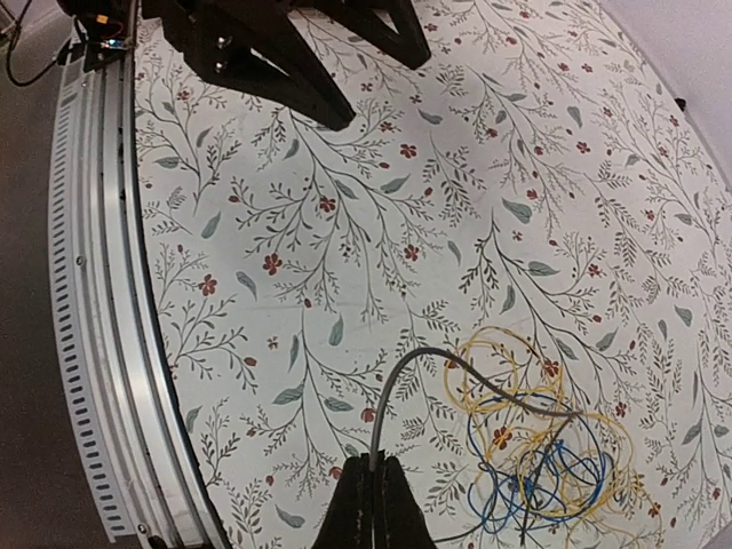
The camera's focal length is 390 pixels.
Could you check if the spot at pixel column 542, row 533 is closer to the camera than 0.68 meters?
Yes.

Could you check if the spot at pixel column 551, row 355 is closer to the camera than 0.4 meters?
Yes.

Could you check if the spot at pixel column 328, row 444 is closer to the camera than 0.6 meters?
Yes.

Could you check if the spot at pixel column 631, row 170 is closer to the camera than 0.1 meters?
No.

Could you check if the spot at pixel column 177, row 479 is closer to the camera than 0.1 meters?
No.

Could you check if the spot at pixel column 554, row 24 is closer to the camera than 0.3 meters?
No.

